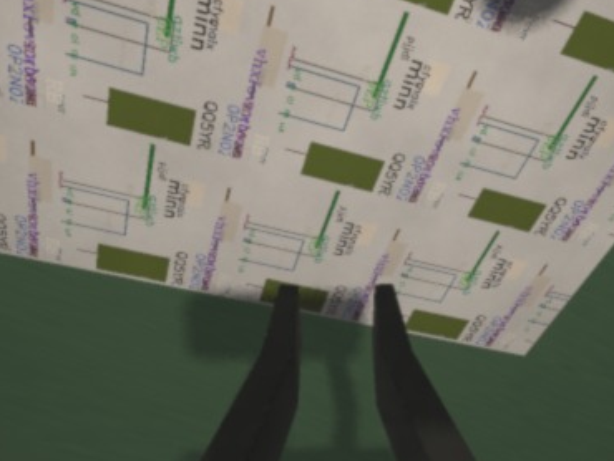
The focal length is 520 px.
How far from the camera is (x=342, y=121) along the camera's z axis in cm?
19.5

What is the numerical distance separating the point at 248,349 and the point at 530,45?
194 millimetres

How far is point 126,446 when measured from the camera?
332mm

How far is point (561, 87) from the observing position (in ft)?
0.605

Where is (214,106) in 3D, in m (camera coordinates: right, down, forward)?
(-0.034, -0.045, 0.193)

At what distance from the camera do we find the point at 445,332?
26.6 centimetres

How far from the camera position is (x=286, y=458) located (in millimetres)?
341

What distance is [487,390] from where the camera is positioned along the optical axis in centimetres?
29.7

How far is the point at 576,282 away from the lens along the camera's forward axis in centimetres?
24.4

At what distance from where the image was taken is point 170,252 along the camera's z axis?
23.6cm

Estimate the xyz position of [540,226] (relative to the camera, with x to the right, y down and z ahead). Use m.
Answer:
(0.103, -0.002, 0.224)

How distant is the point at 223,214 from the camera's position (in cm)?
22.3

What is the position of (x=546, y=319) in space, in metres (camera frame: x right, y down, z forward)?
(0.122, 0.045, 0.260)
